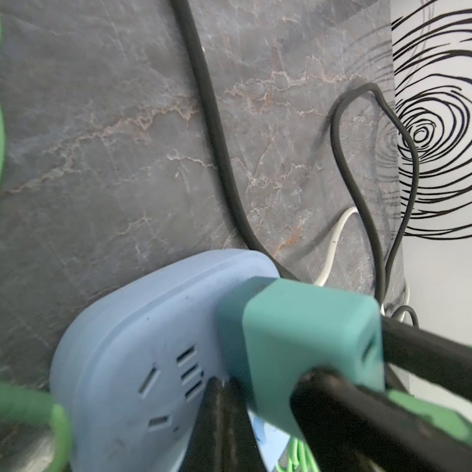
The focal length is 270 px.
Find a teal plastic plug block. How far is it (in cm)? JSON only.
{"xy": [291, 327], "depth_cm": 7.4}
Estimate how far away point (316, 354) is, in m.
0.069
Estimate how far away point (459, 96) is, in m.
0.371
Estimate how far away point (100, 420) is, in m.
0.071
